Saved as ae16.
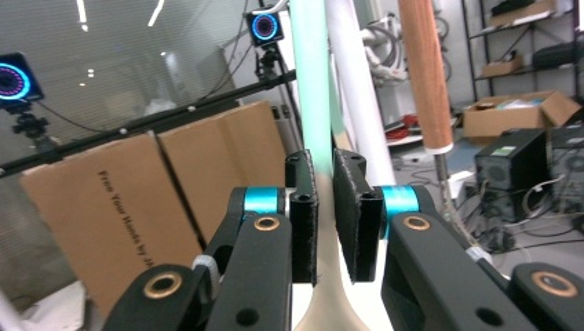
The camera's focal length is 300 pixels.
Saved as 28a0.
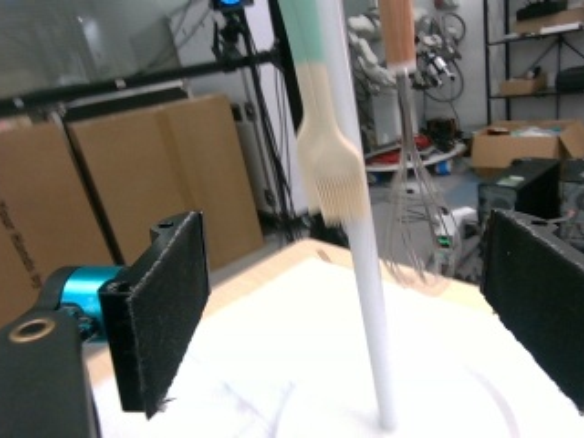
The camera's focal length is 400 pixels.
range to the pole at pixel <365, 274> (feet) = 1
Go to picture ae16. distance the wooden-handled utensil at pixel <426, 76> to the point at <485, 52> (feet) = 11
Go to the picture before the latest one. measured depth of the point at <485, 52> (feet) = 9
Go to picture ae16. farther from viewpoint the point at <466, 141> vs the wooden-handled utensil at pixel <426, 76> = point at <466, 141>
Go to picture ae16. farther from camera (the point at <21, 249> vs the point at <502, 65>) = point at <502, 65>
